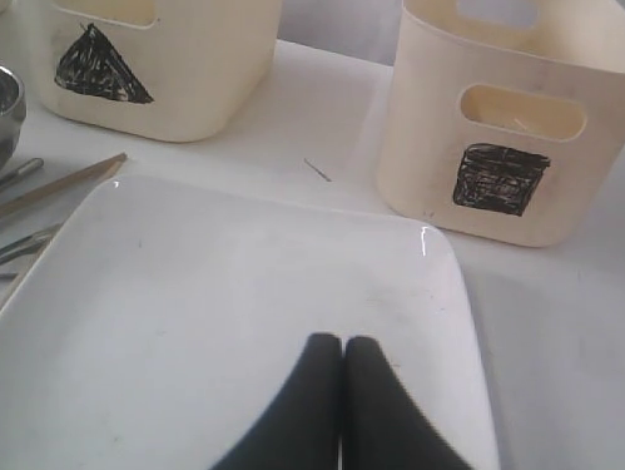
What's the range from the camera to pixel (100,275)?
11.6 inches
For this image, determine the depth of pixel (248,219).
13.2 inches
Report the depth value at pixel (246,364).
10.7 inches
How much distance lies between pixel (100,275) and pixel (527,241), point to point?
9.2 inches
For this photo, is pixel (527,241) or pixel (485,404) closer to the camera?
Pixel (485,404)
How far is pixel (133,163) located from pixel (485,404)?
9.8 inches
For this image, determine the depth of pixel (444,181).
13.2 inches
